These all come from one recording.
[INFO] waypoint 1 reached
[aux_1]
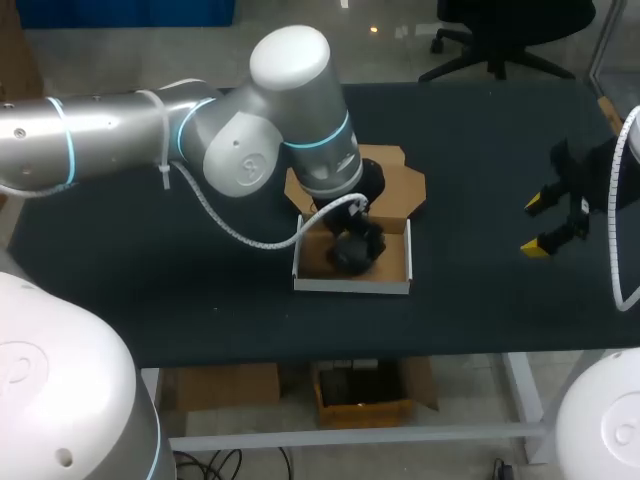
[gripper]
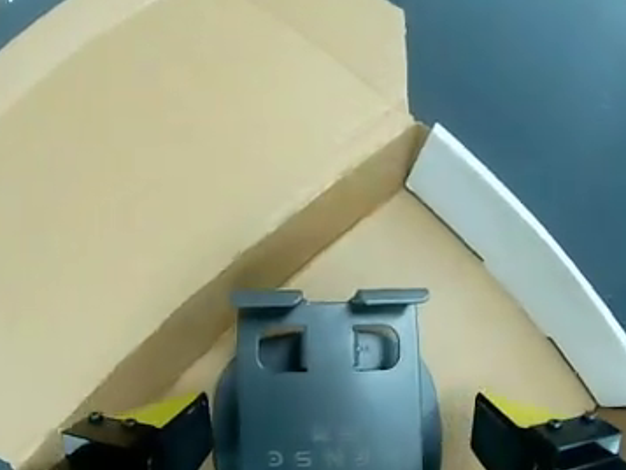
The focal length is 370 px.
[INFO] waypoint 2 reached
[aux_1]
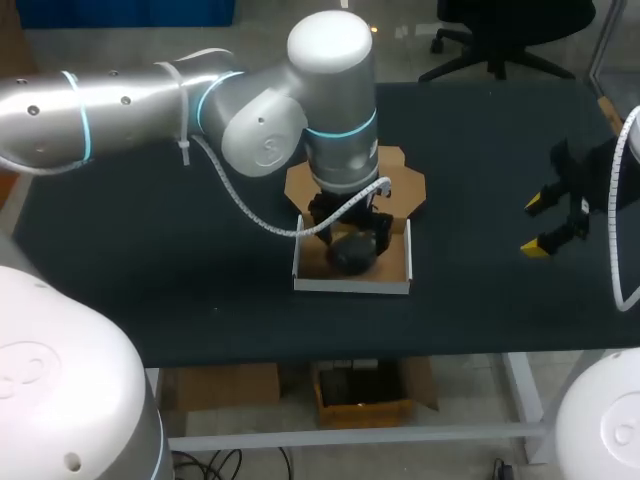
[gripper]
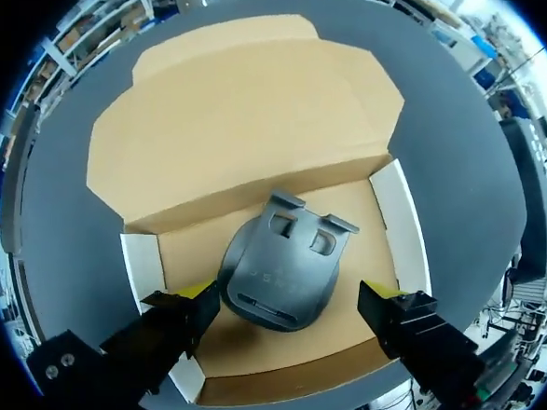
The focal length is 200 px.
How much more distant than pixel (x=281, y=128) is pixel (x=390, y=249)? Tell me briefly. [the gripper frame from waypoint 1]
Something like 2.3 centimeters.
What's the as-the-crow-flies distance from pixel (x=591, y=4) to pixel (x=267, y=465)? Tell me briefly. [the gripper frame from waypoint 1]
Around 46.0 centimeters.
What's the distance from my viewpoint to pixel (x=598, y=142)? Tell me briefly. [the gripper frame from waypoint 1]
Approximately 17.1 centimeters.
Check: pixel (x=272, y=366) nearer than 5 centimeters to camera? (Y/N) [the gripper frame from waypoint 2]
N.
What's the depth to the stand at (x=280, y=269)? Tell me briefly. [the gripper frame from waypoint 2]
Depth: 12.4 centimeters.
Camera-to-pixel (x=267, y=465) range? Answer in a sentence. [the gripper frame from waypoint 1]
Pixel (x=267, y=465) sits about 10.0 centimeters away.
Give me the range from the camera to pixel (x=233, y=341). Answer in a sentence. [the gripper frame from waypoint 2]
That's 12.9 centimeters.
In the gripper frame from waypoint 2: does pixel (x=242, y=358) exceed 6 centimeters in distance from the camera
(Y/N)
Y.
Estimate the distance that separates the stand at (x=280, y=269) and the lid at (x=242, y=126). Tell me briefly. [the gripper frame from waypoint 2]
Best guess: 9.7 centimeters.
